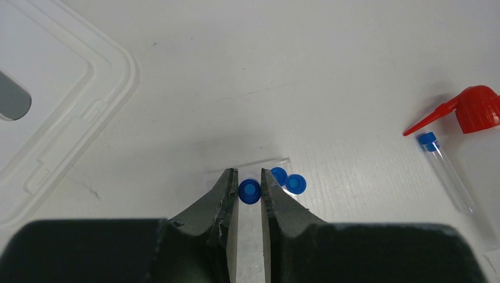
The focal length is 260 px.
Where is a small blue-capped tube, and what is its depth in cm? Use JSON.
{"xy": [447, 174], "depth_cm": 24.5}
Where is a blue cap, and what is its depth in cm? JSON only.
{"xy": [296, 184], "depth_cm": 16.6}
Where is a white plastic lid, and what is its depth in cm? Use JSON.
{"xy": [65, 64], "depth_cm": 25.7}
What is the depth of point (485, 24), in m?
0.268
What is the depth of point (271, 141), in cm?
25.5
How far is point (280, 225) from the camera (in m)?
0.069
